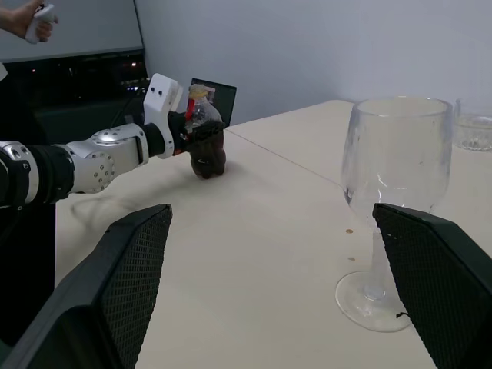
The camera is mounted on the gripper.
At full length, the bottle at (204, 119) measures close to 6 inches.
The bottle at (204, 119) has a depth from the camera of 18 inches.
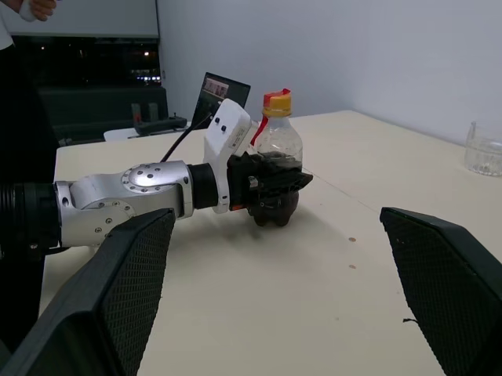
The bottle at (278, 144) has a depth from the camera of 15 inches.
